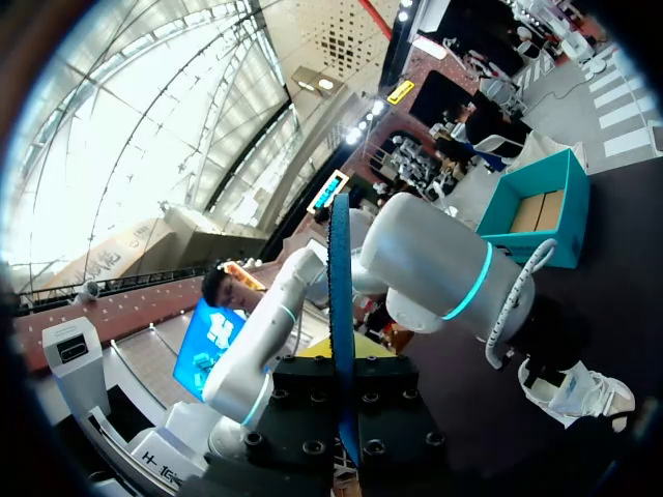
Input: How far does the camera sit from the spot at pixel column 239, row 122? Write numbers in words.
Output: four hundred twenty-two centimetres
Input: Say the depth of the spot at pixel column 501, row 169. Write numbers in words.
Output: two hundred thirty-nine centimetres
Input: How much distance separates the camera from the spot at pixel column 508, row 231? Write numbers in words.
Output: sixty-five centimetres
Input: Report the depth value at the spot at pixel column 195, row 138. Write numbers in words.
Output: three hundred forty-one centimetres
Input: How far away does the spot at pixel column 195, row 234 sit from the point where this was shot? Write numbers in words.
Output: four hundred ten centimetres
Input: What's the as-the-crow-flies distance from the spot at pixel column 239, row 122 to the spot at pixel column 195, row 138? Write numbers in words.
Output: one hundred twenty-seven centimetres
